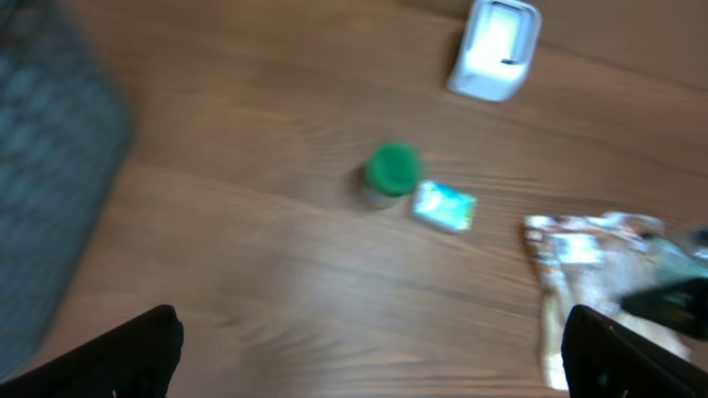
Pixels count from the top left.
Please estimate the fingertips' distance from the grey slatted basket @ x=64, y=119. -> Roughly 0.355 meters.
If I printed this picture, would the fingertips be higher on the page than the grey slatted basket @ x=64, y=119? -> No.
